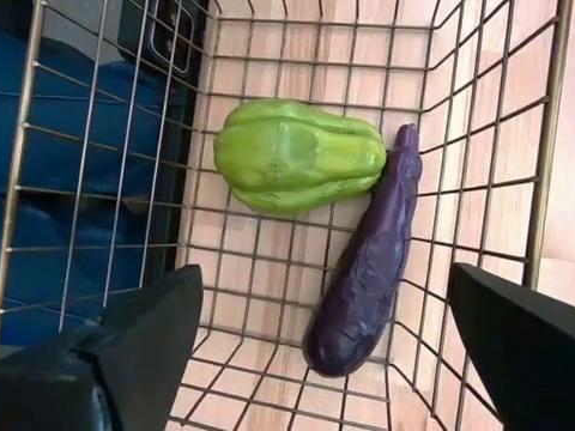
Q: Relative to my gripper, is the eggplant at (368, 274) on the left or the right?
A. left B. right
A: B.
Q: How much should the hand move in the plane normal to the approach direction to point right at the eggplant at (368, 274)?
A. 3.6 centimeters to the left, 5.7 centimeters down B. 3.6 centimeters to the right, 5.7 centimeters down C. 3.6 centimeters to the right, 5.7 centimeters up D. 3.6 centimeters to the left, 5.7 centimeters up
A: B.
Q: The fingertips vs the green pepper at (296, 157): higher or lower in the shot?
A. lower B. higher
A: A.
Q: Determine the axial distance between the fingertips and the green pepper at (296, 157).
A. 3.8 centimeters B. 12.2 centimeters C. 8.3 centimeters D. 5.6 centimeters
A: B.
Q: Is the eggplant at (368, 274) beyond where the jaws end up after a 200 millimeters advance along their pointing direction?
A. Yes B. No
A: B.
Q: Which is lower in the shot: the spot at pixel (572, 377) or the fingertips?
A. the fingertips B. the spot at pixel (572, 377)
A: B.
